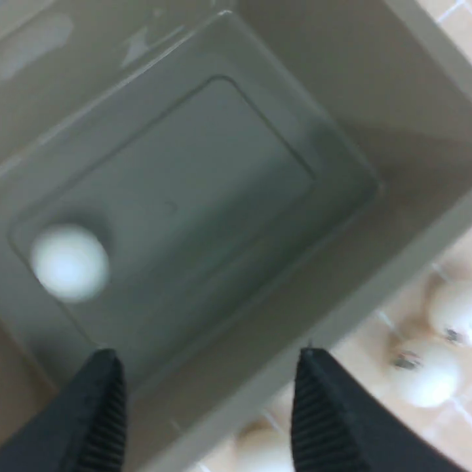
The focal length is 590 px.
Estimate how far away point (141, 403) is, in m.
0.34
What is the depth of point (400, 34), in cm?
31.7
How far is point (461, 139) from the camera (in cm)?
32.5
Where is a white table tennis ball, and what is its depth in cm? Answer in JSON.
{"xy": [69, 257], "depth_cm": 32.1}
